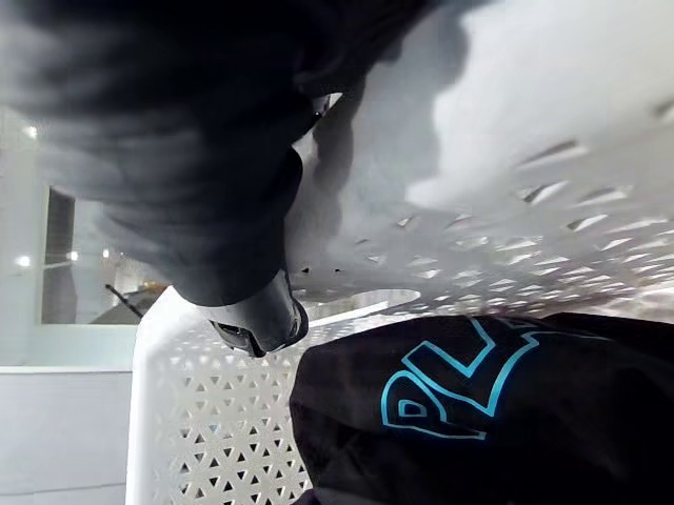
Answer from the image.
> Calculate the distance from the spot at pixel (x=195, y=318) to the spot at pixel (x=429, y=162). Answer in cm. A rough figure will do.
About 12 cm
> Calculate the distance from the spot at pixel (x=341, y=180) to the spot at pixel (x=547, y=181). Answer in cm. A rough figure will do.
About 4 cm
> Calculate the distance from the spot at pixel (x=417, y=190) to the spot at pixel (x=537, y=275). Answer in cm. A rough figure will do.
About 7 cm
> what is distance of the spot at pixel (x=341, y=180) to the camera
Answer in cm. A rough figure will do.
About 7 cm
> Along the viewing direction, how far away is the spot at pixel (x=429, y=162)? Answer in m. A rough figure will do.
About 0.06 m
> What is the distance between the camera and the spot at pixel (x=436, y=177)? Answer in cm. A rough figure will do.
About 6 cm
